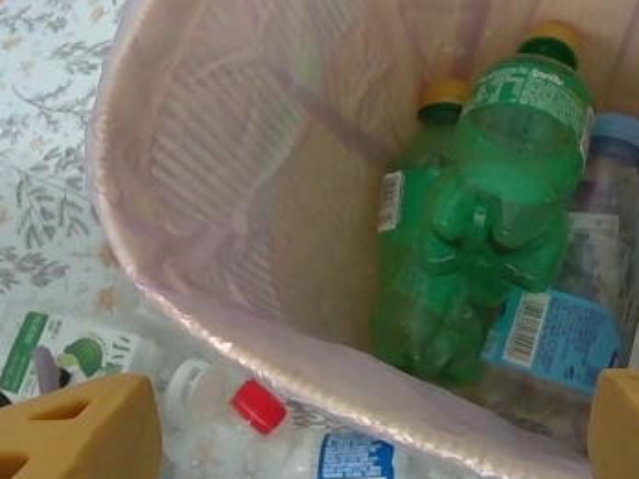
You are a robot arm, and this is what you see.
If a curtain were drawn across the photo starting from the right edge, would the green bottle located at [498, 209] be hidden before the centre is? yes
From the middle of the image, which direction, right or left, should a sideways sweep go so that it reaches the border having never met the yellow cap located at [444, 89]? left
If this photo were flipped upside down, would the yellow cap located at [444, 89] appear above the green bottle located at [498, 209]? no
If the image were mistakenly rotated a full 360 degrees, which side of centre would the yellow cap located at [444, 89] land on, left or right? right
